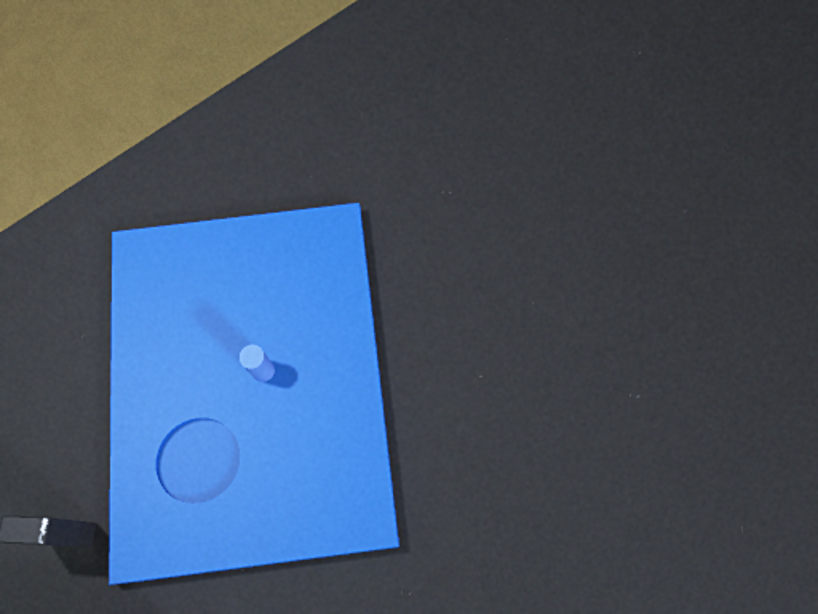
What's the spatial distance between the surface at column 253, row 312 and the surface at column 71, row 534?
6.2 inches
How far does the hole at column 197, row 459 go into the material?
0.2 inches
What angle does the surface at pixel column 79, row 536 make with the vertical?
0°
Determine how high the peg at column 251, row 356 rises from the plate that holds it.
1.2 inches
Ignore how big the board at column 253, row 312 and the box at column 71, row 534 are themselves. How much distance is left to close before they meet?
0.5 inches
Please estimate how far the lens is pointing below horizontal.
71°
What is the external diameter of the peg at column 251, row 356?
0.5 inches
